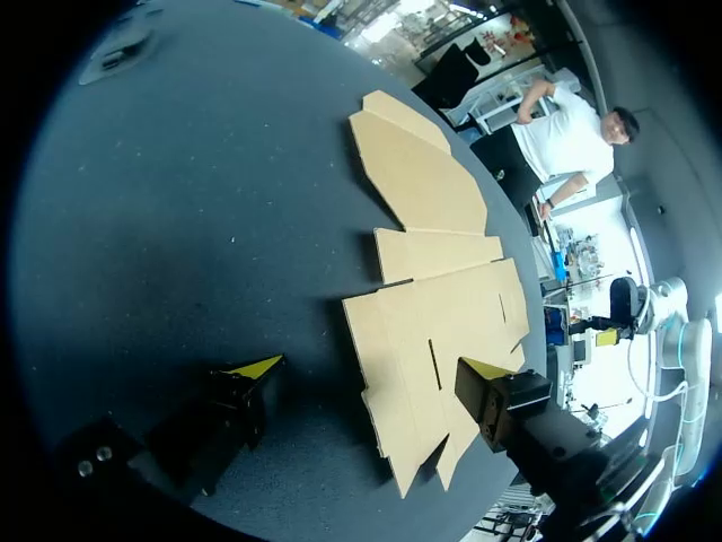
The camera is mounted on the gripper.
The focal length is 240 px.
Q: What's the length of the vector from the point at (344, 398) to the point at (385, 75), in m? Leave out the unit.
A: 0.425
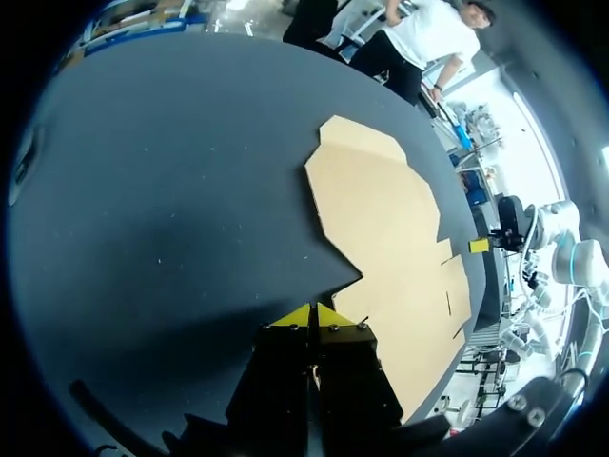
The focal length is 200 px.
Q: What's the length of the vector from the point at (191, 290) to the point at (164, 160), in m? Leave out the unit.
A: 0.094
